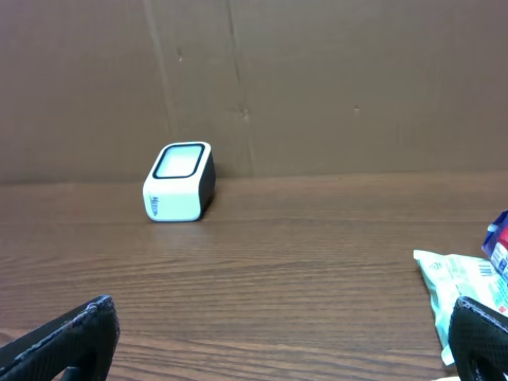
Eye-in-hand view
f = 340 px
the pale green packet at pixel (459,275) lateral displacement relative to the gripper - Right 16.8 centimeters
jaw tips to the pale green packet at pixel (459,275) forward along the approach axis - 19.0 centimeters
